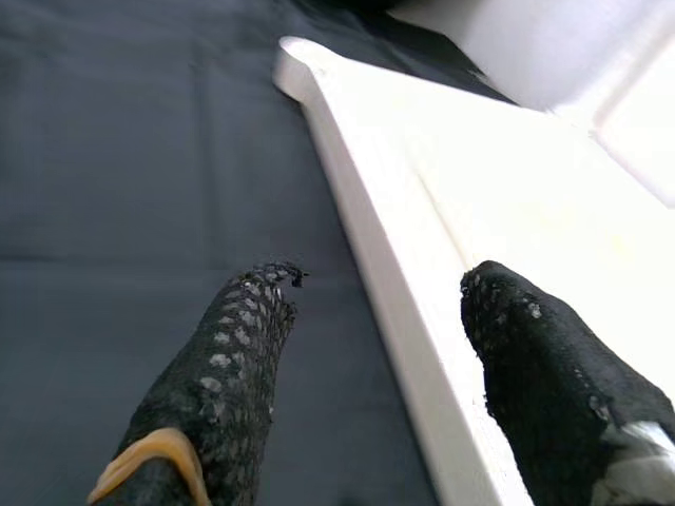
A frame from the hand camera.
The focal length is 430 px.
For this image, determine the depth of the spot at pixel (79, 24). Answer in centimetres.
31.0 cm.
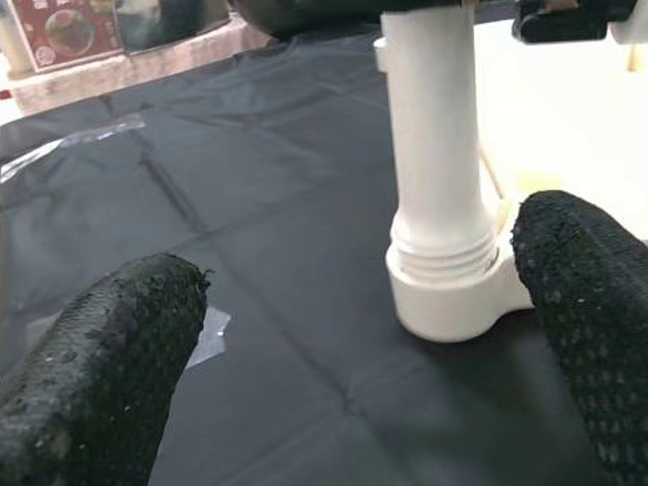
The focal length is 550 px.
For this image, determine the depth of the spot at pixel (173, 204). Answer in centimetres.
44.2 cm.
